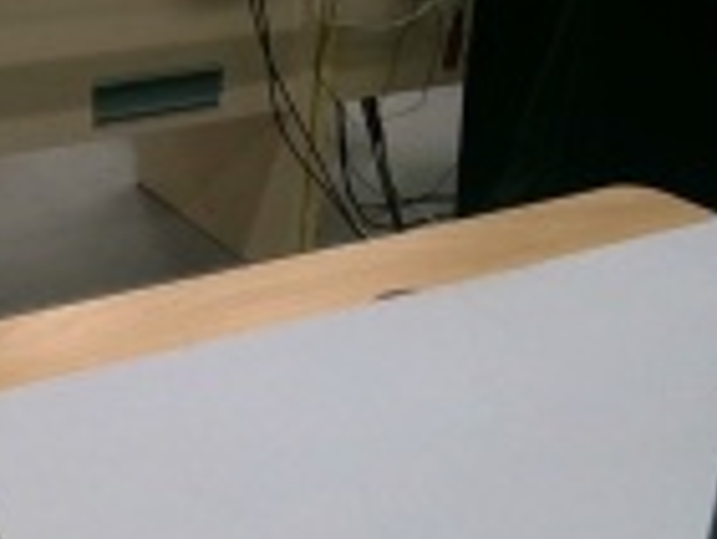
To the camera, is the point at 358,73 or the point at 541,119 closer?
the point at 541,119

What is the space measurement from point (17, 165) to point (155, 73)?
2.731ft

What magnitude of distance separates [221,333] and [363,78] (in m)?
1.326

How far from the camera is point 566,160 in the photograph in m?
1.701

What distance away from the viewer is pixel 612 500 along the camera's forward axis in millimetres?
431

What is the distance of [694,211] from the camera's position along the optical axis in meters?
0.754

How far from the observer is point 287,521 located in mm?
393

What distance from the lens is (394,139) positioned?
6.776ft

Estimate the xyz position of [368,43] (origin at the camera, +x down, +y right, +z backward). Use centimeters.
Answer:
(-35.0, 0.5, -180.8)

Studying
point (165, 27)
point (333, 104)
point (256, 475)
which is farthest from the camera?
point (333, 104)

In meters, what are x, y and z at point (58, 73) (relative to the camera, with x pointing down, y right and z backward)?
(-0.279, -0.421, -1.533)

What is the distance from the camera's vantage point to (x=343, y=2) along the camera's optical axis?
174.6cm

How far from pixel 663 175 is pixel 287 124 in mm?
548

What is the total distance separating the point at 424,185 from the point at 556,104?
0.491m

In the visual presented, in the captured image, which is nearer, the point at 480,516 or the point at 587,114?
the point at 480,516

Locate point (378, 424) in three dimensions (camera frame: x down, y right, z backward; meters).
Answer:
(0.063, 0.007, -0.458)

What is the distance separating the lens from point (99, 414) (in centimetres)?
43.6

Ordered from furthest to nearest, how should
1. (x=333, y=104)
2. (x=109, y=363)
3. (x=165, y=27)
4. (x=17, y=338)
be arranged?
(x=333, y=104) > (x=165, y=27) > (x=17, y=338) > (x=109, y=363)

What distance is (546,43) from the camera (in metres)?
1.599

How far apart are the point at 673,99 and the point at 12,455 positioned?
4.292 feet

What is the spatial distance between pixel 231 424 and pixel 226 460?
0.026m

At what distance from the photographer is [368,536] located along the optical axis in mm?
392

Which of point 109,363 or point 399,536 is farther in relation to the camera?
point 109,363
